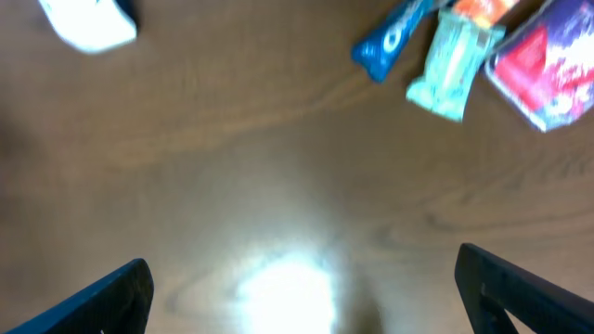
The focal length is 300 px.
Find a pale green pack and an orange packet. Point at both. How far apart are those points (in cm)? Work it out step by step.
Pale green pack: at (438, 91), depth ≈ 39.2 cm
Orange packet: at (484, 18), depth ≈ 38.6 cm
Offset across the image ≈ 11.0 cm
Depth offset = 39.2 - 38.6 = 0.6 cm
Straight-line distance = √(offset across the image² + depth offset²) = √(11.0² + 0.6²) = 11.0 cm
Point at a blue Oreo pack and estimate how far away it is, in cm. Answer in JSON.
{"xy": [376, 51], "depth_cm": 39.3}
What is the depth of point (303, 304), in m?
0.45
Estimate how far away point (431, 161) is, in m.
0.42
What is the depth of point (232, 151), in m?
0.45
